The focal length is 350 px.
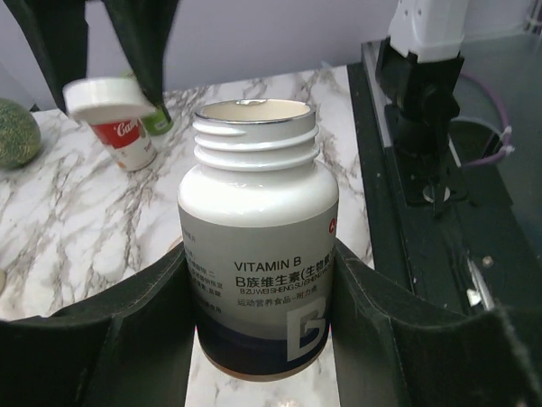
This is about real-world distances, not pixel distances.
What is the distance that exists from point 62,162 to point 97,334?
0.670 metres

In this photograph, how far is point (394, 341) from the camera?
0.057 meters

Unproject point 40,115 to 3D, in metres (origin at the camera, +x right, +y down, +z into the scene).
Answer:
(-0.499, -0.189, 0.769)

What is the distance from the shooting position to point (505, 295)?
1.071 feet

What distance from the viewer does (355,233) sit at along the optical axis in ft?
1.349

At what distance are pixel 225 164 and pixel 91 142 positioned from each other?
660 millimetres

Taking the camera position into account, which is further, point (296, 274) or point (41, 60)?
point (41, 60)

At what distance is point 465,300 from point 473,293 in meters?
0.011

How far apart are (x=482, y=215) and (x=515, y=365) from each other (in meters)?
0.414

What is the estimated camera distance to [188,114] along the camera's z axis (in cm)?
65.2

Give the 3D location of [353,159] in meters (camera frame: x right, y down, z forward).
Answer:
(0.116, -0.061, 0.489)

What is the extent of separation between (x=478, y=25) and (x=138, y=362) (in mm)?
758

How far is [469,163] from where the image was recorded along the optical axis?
0.439 meters

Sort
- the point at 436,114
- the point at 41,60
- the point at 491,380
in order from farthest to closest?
the point at 436,114 → the point at 41,60 → the point at 491,380

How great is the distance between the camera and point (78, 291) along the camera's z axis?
0.439 meters

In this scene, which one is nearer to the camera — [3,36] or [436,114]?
[436,114]

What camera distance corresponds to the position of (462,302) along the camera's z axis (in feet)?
1.099

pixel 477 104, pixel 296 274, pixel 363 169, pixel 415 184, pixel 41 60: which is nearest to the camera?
pixel 296 274

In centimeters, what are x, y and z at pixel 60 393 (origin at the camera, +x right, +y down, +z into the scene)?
(-3.5, 3.1, 5.8)

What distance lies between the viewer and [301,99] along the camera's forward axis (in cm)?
61.1

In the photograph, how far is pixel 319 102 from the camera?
0.593 meters

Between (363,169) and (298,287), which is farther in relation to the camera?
(363,169)

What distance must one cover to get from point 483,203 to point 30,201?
26.05 inches
